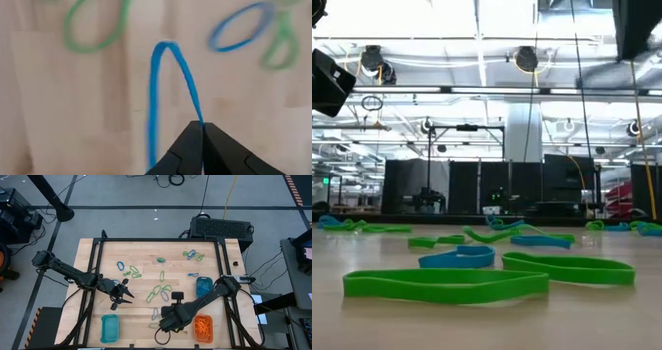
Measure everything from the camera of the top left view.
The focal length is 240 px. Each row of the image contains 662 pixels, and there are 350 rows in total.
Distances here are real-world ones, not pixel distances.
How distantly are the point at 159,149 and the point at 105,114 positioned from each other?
7.0cm

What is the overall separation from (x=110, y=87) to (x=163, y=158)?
17.0 centimetres

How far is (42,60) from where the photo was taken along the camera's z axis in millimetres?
214

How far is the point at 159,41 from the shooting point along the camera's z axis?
0.23m

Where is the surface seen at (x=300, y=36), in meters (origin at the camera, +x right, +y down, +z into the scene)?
(0.169, -0.061, 0.263)

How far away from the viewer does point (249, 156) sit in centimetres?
7.0

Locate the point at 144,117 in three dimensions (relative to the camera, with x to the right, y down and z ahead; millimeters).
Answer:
(-11, 31, 245)

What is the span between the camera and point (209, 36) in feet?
0.79

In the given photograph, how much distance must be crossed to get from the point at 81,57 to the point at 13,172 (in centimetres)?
12.3

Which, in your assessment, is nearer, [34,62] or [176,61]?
[34,62]

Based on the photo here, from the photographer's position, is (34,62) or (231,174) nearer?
(231,174)

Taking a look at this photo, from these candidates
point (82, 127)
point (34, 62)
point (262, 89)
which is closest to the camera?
point (34, 62)

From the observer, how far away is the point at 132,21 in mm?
222

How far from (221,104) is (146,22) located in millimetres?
120

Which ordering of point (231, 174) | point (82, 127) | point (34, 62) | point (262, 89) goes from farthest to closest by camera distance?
point (262, 89) → point (82, 127) → point (34, 62) → point (231, 174)

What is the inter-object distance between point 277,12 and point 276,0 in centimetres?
1.3

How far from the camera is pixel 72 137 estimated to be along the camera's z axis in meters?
0.23

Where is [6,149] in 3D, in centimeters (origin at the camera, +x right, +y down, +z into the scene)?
(-13.2, 5.6, 22.5)

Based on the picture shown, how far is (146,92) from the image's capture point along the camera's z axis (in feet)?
0.79

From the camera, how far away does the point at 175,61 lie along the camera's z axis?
238 mm

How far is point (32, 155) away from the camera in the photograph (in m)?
0.23

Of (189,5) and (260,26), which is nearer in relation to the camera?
(189,5)

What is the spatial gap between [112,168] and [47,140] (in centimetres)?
6.8
